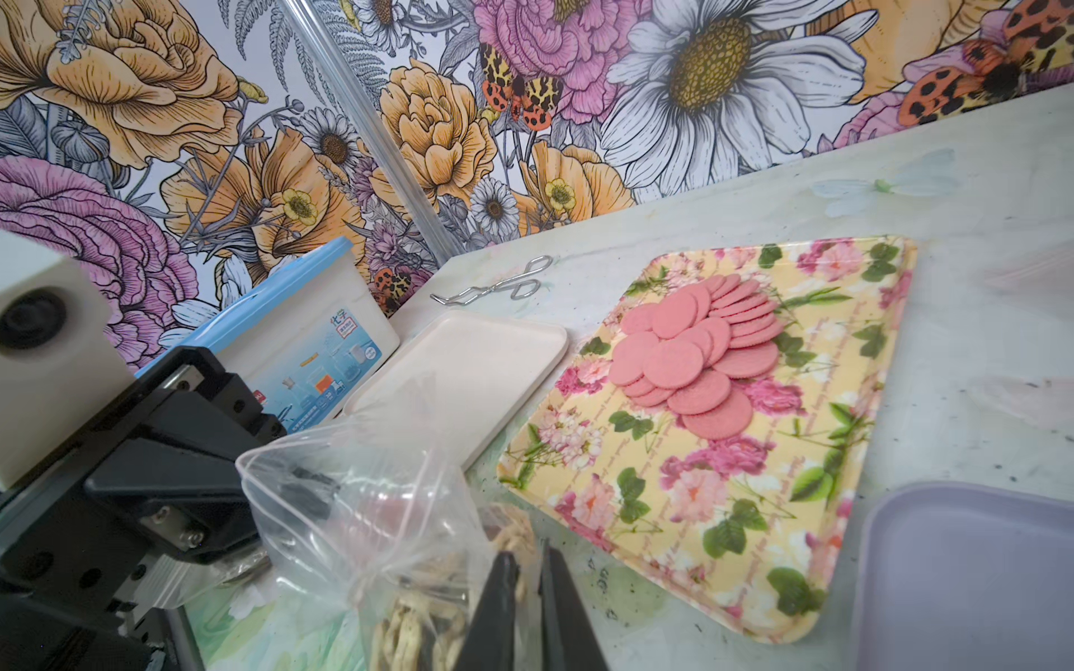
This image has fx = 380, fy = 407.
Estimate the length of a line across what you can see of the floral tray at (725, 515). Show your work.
Actual size: about 21.4 cm
Edges: (570, 366), (865, 448)
Size in pixels = sqrt((865 - 570)^2 + (448 - 366)^2) = 306 px
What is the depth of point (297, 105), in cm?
72.0
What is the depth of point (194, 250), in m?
0.606
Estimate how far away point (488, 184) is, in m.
0.782
